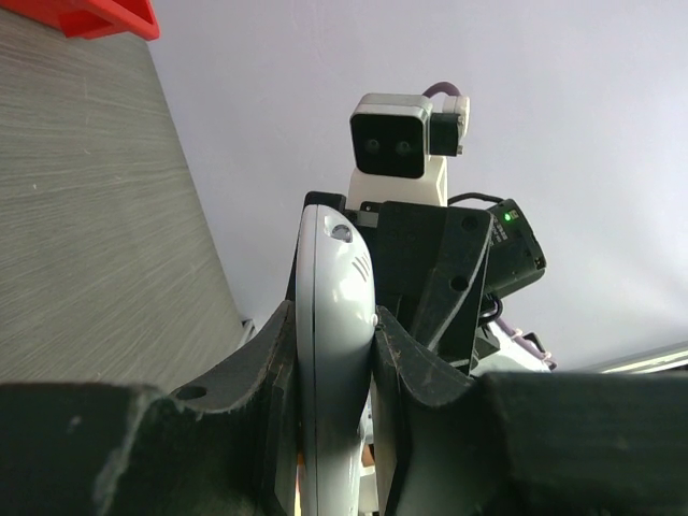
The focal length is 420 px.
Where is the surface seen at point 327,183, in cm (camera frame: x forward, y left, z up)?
(72.8, 3.1, 13.3)

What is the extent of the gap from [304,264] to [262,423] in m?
0.039

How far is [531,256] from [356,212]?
125mm

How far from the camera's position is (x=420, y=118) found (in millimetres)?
216

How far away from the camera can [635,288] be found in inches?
31.49

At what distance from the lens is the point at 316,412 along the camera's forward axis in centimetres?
9.9

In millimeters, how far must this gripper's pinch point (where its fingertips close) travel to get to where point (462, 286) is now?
74

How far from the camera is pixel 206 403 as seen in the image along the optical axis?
0.067m

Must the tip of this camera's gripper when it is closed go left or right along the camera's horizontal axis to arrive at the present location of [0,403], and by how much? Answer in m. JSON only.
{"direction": "left", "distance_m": 0.024}

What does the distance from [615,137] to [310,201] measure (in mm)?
725

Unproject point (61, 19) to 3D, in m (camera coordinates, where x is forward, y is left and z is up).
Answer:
(0.384, 0.261, 0.221)

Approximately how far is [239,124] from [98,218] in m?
0.359

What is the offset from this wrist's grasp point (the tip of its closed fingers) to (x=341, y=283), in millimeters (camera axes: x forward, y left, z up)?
(-54, -3, 13)

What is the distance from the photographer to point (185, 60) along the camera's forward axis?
26.51 inches

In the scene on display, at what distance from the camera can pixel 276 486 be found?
8.0cm

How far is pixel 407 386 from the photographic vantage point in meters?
0.072

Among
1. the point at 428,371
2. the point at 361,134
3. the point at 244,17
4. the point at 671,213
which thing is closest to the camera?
the point at 428,371

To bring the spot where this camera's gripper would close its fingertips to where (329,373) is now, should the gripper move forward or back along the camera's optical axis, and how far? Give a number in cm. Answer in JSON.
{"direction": "back", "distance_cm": 5.2}

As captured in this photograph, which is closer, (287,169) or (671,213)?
(287,169)

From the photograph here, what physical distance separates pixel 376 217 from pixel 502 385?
205 millimetres

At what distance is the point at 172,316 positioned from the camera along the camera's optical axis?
494 millimetres

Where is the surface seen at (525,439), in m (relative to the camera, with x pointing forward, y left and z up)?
(0.031, -0.013, -0.013)

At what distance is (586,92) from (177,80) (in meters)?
0.684

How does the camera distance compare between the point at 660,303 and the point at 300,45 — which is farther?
the point at 660,303

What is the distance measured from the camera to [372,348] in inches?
4.29

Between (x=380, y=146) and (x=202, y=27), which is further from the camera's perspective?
(x=202, y=27)

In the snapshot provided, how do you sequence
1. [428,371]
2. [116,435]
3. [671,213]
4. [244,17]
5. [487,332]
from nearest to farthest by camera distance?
[116,435]
[428,371]
[487,332]
[244,17]
[671,213]
